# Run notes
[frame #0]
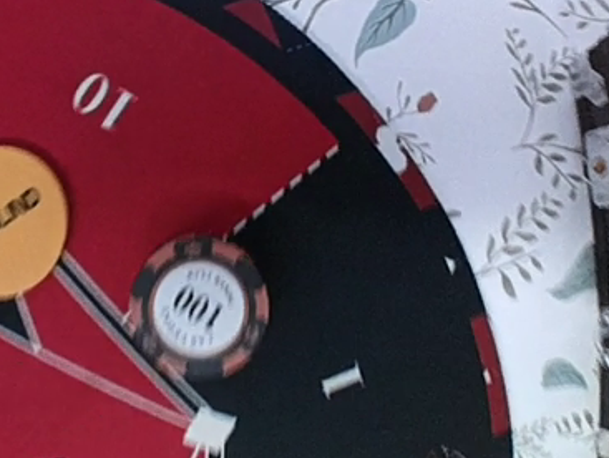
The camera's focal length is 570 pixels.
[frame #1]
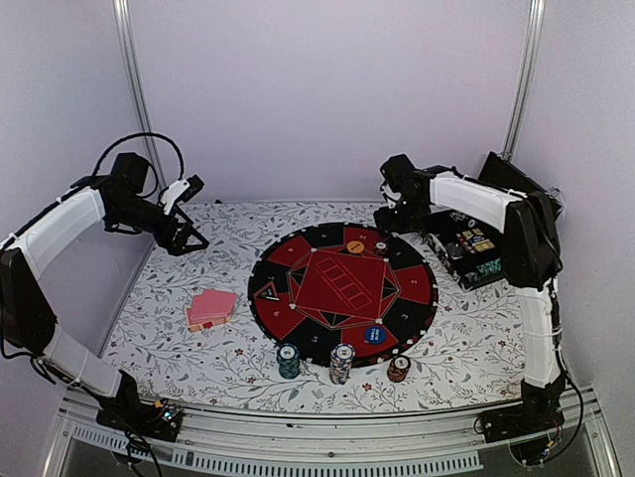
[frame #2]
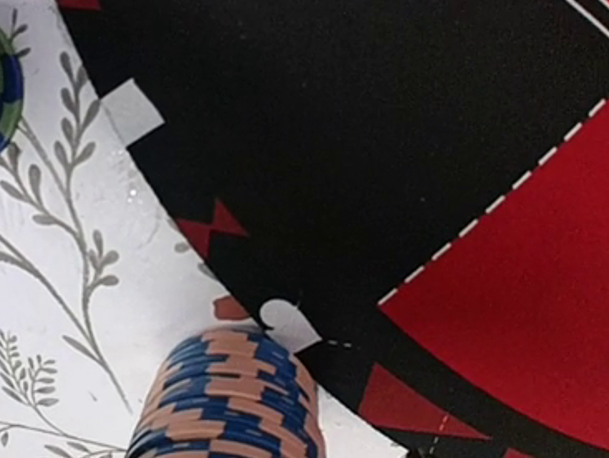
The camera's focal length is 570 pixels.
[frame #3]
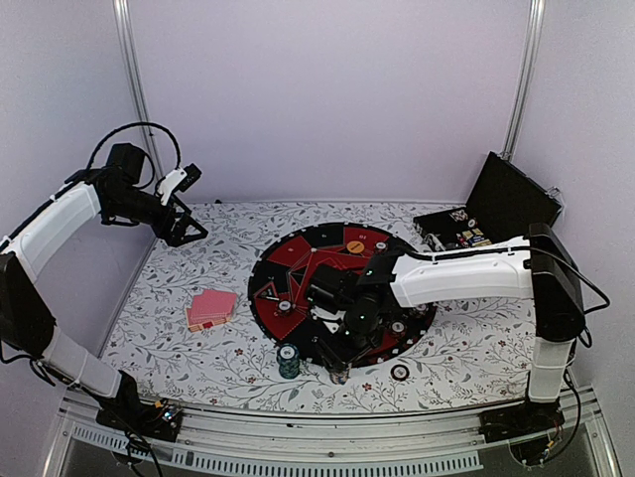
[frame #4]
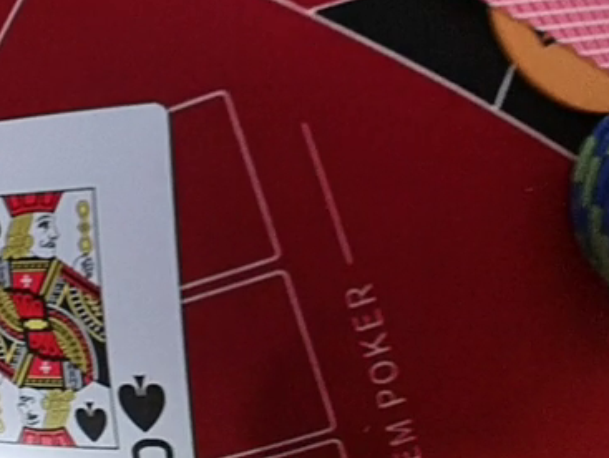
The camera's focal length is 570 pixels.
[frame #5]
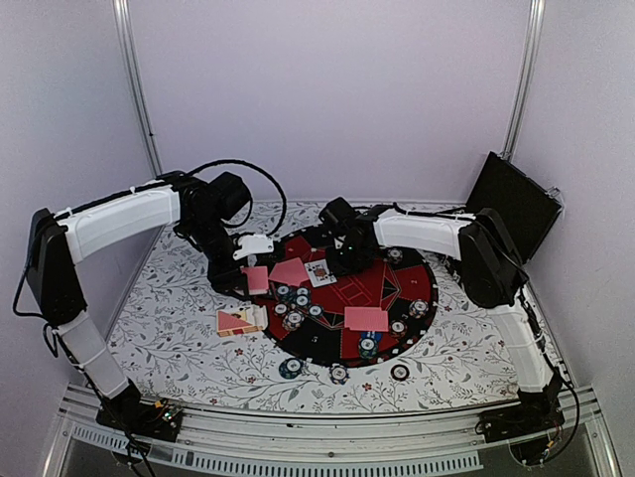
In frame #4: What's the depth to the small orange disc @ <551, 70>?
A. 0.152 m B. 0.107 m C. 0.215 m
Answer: B. 0.107 m
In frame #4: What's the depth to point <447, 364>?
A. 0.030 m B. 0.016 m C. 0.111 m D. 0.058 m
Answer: C. 0.111 m
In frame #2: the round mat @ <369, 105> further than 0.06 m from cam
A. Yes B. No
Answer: A. Yes
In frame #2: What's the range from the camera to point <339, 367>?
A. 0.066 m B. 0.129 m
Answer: B. 0.129 m
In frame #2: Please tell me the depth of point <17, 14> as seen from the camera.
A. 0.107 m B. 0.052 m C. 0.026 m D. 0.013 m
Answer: A. 0.107 m
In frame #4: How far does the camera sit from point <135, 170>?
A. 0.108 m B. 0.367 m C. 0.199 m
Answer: A. 0.108 m
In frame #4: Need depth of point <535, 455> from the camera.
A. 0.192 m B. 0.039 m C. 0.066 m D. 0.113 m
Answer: D. 0.113 m
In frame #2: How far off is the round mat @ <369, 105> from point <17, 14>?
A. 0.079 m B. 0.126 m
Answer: A. 0.079 m
